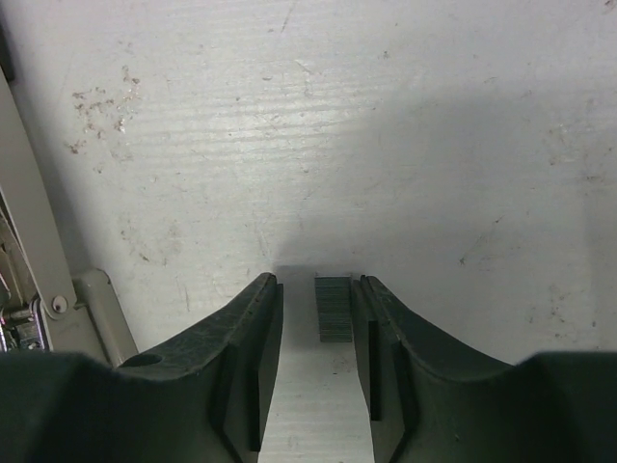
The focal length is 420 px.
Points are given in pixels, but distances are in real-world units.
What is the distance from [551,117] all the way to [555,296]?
0.200 feet

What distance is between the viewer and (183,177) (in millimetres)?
152

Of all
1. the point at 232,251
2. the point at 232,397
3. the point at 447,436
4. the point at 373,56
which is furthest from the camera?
the point at 232,251

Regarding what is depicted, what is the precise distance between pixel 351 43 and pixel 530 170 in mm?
72

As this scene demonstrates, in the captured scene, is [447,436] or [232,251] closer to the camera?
[447,436]

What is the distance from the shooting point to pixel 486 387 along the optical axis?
0.140 feet

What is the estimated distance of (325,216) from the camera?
5.81 inches

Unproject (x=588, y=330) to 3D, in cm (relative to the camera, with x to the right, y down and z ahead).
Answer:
(9.9, 3.5, 14.2)

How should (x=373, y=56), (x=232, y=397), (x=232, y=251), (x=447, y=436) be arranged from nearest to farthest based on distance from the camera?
(x=447, y=436)
(x=232, y=397)
(x=373, y=56)
(x=232, y=251)

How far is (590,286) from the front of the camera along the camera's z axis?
0.458 feet

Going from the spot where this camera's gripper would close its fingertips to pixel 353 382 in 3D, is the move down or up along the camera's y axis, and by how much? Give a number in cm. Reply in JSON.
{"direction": "down", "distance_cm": 4.0}

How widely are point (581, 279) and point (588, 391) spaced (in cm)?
13.0

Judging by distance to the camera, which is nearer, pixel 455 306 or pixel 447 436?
pixel 447 436

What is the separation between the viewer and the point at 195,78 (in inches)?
5.68

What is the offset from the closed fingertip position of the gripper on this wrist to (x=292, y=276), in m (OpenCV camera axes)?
(-0.009, -0.002, 0.005)

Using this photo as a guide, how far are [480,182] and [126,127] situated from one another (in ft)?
0.410

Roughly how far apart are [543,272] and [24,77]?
0.196 m

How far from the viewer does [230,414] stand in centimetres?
8.1

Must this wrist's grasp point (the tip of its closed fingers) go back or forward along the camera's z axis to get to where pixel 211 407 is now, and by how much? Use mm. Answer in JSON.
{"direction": "back", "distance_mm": 81}

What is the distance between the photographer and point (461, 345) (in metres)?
0.082

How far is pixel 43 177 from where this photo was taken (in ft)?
0.524

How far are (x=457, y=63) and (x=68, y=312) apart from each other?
15.5 centimetres

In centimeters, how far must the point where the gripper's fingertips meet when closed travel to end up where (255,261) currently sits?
2.4

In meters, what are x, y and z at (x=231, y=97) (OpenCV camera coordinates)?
(-0.026, -0.046, 0.144)

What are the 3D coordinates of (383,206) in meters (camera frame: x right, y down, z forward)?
(0.026, -0.009, 0.144)

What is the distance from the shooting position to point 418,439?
6.5cm

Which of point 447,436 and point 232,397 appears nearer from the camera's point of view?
point 447,436
